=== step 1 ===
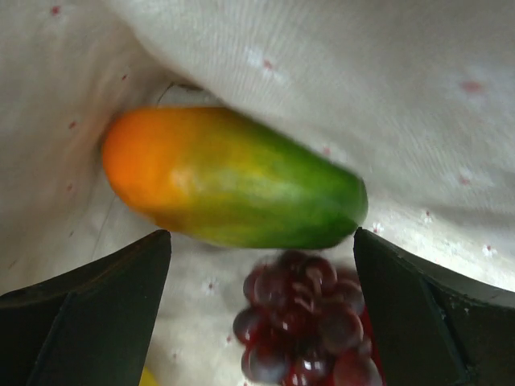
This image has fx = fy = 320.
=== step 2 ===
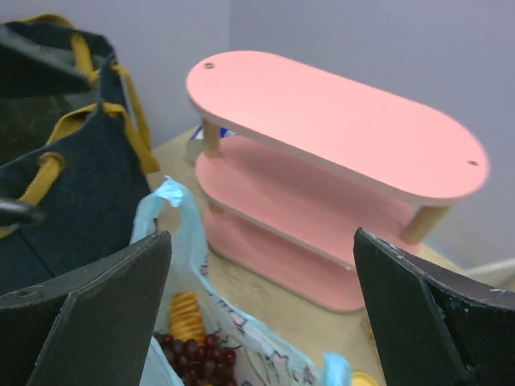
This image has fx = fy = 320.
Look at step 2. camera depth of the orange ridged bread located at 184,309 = 53.6 cm
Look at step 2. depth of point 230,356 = 48.1 cm
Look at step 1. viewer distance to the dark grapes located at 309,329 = 15.2 cm
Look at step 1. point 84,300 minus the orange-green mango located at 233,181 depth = -4.5 cm
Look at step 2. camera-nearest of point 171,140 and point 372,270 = point 372,270
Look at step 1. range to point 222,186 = 12.4 cm
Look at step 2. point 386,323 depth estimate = 11.0 cm
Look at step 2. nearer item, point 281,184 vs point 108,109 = point 108,109
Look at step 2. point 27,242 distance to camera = 34.5 cm
